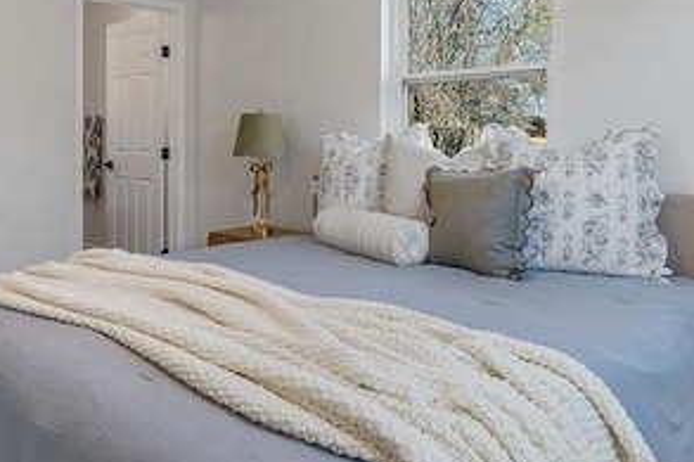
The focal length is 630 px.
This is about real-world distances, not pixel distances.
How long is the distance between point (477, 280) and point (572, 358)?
2.60 ft

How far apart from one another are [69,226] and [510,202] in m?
2.93

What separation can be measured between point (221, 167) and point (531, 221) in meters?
2.57

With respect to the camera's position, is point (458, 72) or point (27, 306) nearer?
point (27, 306)

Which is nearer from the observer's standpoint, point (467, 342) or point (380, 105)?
point (467, 342)

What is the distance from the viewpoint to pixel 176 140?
4.55 metres

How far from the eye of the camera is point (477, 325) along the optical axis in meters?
1.74

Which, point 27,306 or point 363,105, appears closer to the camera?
point 27,306

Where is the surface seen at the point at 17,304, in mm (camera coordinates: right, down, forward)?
(-958, 207, 1775)

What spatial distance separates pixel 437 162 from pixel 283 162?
4.81 ft

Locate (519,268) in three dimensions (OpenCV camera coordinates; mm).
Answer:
(592, 116, 2335)

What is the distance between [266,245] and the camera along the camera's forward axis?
2.94 metres

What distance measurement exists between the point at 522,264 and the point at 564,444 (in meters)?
1.17

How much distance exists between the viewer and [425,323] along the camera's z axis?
5.26 feet

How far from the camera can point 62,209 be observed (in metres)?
3.96

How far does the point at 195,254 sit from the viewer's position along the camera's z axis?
2658 millimetres

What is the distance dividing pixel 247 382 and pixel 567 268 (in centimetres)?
157

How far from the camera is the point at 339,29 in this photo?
3587 millimetres

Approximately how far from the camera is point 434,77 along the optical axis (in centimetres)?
329

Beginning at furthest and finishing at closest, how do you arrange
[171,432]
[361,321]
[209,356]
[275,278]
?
[275,278], [361,321], [209,356], [171,432]

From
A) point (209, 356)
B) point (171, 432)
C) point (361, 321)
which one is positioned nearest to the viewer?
point (171, 432)

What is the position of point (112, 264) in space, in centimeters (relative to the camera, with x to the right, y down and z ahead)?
(-83, 11, 217)

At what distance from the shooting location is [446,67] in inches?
129
